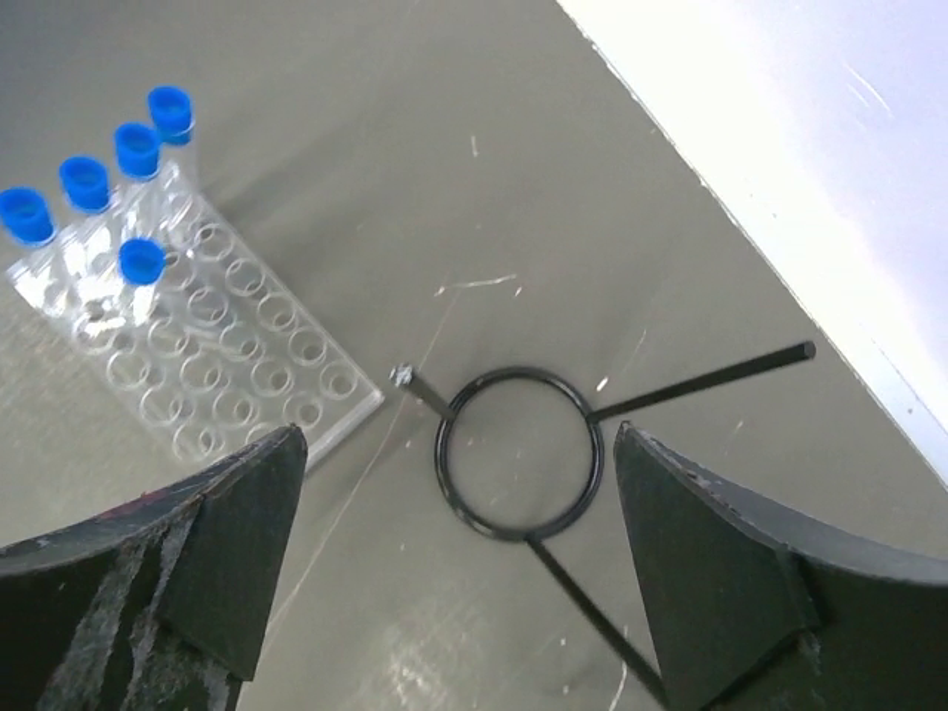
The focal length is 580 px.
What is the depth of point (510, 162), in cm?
29.5
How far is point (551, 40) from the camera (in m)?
0.309
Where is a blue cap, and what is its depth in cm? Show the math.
Location: (137, 141)
Opposite edges: (137, 123), (137, 178)
Apparent size = 178 - 123 = 55 px
Physical size: about 1.7 cm
Distance from the camera = focal length * physical size / apparent size = 580 * 1.7 / 55 = 17.9 cm
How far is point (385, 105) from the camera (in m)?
0.287
